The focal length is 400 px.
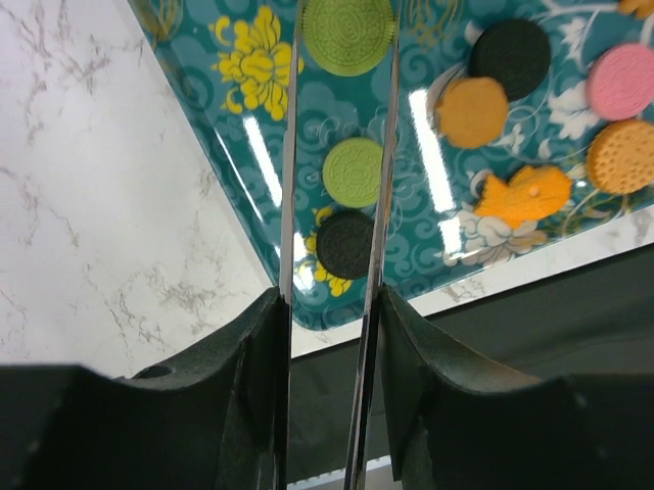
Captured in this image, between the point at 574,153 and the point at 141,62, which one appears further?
the point at 574,153

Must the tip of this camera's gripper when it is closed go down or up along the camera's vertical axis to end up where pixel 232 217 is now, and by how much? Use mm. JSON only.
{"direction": "up", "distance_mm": 38}

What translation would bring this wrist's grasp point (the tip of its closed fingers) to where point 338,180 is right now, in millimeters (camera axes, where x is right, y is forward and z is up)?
(6, 106, 61)

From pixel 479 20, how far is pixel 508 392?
0.255 m

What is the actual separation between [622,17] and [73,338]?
1.404ft

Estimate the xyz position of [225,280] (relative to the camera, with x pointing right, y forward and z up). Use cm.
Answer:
(-7.7, 28.8, -2.4)

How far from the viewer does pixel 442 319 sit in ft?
1.005

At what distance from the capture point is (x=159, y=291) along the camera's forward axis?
0.289m

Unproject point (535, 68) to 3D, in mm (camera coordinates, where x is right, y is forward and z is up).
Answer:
(120, 234, 105)

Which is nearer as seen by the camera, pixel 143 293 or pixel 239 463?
pixel 239 463

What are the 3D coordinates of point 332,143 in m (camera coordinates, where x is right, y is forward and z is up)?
(0.000, 0.256, 0.066)

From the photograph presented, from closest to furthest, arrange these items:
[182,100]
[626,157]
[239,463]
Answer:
[239,463]
[182,100]
[626,157]

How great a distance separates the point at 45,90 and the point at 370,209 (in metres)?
0.214

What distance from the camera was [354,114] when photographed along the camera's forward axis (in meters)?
0.250

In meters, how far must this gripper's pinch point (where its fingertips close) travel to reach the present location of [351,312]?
0.145

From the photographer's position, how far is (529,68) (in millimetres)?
234

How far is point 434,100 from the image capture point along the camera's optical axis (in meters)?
0.249

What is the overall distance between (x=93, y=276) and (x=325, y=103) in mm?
202

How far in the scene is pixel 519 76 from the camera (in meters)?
0.234

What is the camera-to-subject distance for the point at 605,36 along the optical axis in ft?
0.792

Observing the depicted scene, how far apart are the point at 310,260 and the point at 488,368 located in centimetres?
21.1

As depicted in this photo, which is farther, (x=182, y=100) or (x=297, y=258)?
(x=297, y=258)

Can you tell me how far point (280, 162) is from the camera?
258 millimetres

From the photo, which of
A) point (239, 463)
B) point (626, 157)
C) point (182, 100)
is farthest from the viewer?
point (626, 157)

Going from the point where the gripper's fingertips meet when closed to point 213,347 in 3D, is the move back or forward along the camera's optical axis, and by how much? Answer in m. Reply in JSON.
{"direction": "back", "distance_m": 0.060}

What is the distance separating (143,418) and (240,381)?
0.111 ft

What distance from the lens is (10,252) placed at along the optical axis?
274 mm
